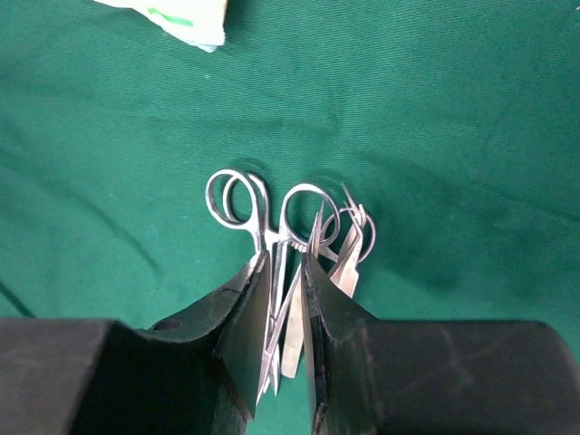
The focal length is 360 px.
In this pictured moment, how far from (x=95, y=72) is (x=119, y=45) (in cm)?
2.2

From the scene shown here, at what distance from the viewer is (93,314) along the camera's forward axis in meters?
0.270

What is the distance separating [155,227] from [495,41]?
18.1 centimetres

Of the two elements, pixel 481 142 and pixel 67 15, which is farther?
pixel 67 15

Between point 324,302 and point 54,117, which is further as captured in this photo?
point 54,117

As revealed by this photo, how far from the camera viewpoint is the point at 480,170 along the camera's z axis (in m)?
0.129

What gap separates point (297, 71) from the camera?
137mm

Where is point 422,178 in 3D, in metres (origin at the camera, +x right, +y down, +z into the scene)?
(0.049, -0.015, 0.138)

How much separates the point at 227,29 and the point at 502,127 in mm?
108

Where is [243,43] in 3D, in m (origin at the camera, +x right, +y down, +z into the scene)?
(-0.021, -0.068, 0.140)

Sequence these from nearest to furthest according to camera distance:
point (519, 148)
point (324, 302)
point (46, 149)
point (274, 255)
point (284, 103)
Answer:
point (324, 302) < point (519, 148) < point (284, 103) < point (274, 255) < point (46, 149)

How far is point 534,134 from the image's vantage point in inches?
4.66

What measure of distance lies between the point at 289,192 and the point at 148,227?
9.7 centimetres

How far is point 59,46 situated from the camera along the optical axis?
171 millimetres

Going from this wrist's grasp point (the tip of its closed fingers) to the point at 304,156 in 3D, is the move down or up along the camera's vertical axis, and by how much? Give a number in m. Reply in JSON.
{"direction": "up", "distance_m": 0.044}

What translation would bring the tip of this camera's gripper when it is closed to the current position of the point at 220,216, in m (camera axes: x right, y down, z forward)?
(-0.033, -0.018, 0.029)

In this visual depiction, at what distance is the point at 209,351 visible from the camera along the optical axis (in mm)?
68

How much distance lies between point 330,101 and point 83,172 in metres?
0.153

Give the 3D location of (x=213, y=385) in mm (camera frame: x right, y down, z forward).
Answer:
(-17, 34, 70)

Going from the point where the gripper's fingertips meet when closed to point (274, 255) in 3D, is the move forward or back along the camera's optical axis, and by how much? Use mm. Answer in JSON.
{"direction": "forward", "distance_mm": 25}

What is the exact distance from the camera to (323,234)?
6.30 inches

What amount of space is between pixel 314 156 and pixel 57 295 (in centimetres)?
24.8

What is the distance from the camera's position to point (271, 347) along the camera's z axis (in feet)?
0.643

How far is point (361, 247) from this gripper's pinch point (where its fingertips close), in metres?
0.034

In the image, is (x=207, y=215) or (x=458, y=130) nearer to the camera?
(x=458, y=130)

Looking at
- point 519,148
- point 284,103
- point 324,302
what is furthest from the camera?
point 284,103

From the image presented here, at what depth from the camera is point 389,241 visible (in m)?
0.155
